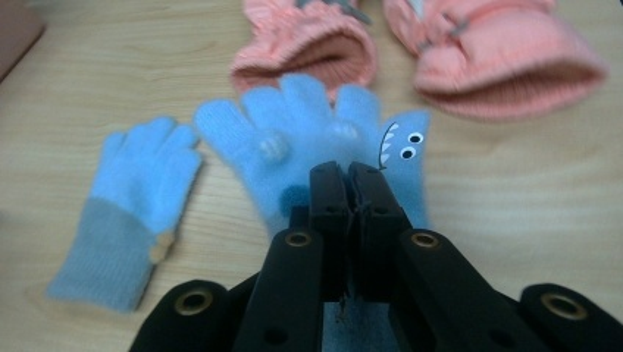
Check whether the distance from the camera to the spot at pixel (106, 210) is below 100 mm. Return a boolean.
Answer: False
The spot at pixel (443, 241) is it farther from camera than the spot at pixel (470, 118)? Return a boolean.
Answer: False
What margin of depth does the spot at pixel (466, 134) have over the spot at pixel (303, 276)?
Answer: 140 mm.
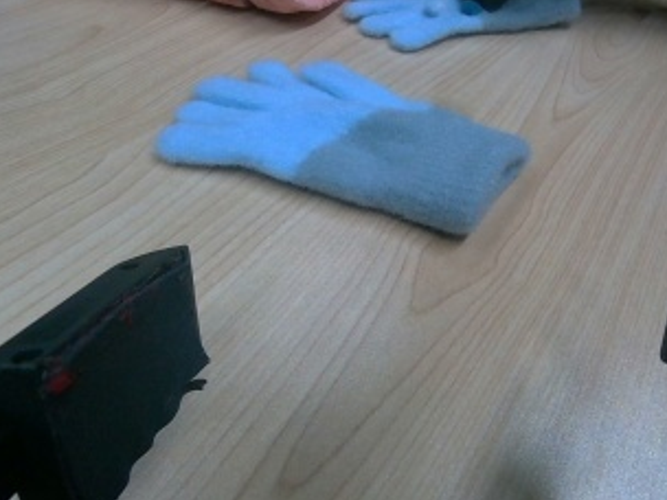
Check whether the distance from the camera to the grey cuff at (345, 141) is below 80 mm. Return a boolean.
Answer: False
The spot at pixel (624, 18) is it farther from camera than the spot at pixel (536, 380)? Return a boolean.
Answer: True
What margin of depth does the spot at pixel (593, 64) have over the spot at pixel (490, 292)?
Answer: 99 mm.
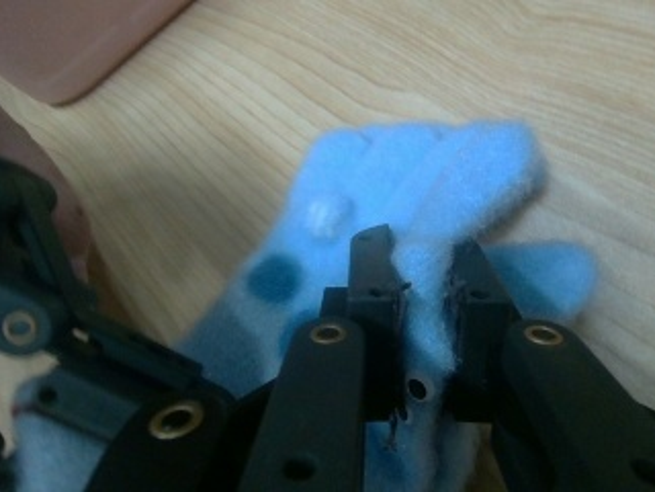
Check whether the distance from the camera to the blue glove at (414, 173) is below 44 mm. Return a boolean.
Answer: False
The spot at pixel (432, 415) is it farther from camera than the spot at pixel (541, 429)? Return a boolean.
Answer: True
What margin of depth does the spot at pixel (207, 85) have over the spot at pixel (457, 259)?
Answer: 119 mm.
